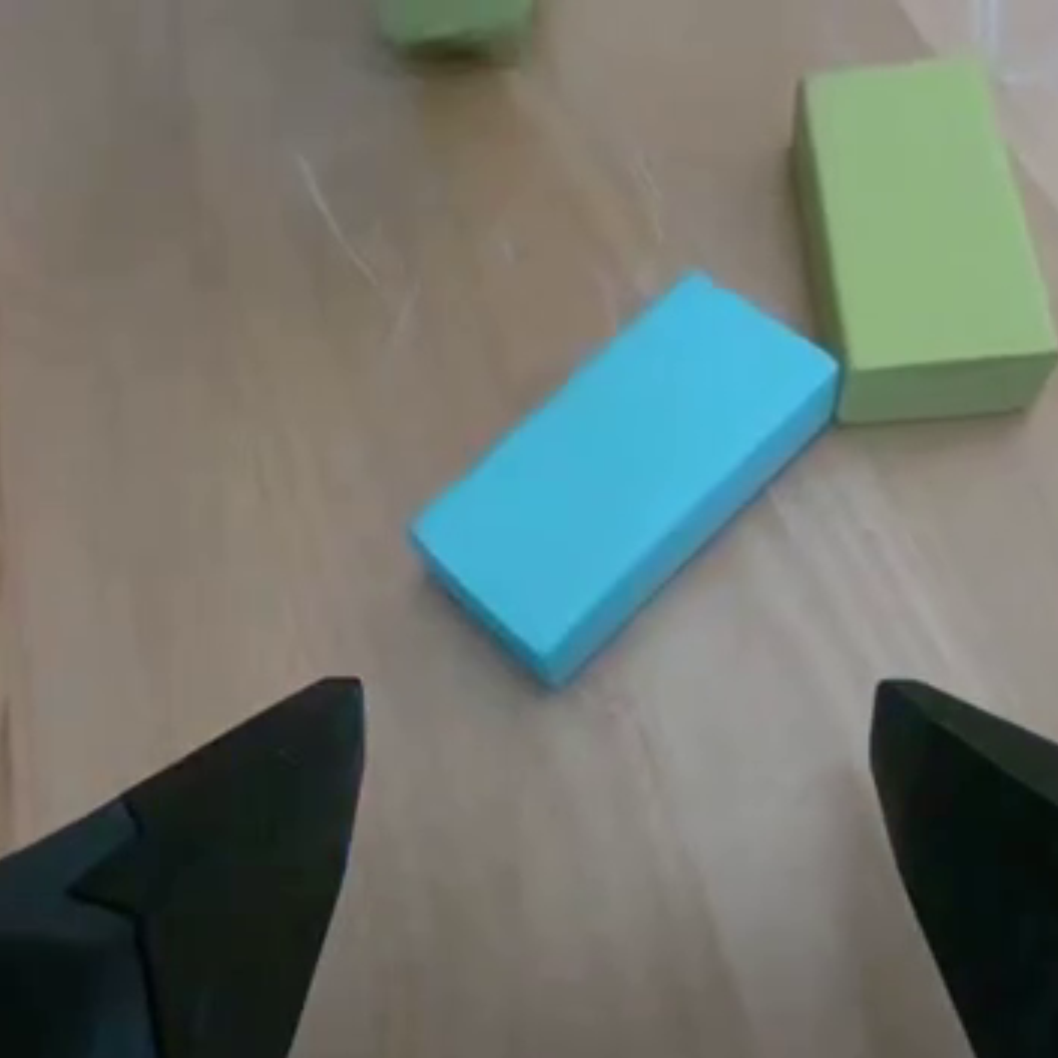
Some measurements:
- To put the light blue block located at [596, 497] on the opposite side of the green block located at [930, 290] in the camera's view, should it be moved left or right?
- Right
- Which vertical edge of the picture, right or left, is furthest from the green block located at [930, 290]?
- Left
